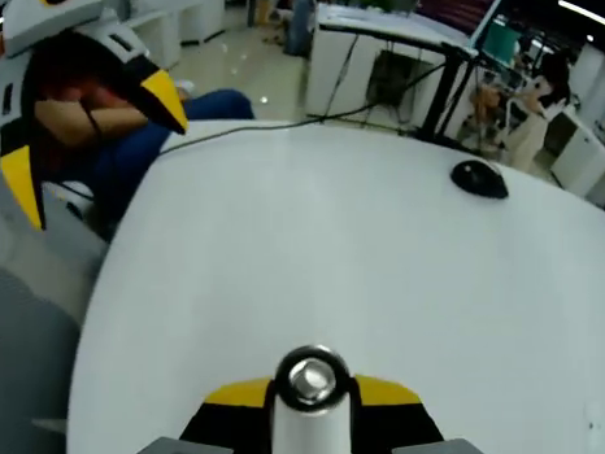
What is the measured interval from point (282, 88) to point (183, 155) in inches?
92.34

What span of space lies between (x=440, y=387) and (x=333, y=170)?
268 millimetres

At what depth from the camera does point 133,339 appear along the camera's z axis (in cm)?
18.6

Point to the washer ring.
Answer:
(309, 382)

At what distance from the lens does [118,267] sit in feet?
0.747

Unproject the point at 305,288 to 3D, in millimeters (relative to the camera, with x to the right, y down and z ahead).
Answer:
(3, 53, 233)

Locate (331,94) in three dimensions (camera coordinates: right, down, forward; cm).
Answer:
(22.6, -105.4, 198.9)

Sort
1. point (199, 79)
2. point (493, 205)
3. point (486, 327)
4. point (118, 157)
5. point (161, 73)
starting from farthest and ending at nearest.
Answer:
point (199, 79), point (118, 157), point (493, 205), point (486, 327), point (161, 73)

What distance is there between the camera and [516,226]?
32.0 centimetres

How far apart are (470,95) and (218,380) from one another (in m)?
2.135

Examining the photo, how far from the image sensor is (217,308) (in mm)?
214

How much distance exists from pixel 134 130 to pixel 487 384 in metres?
0.828

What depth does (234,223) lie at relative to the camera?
0.272 m

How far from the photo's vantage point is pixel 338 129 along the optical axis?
40.8 cm

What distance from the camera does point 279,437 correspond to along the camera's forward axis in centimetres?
15.2

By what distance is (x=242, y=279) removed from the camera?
0.765ft

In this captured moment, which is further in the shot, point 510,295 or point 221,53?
point 221,53

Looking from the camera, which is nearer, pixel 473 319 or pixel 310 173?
pixel 473 319
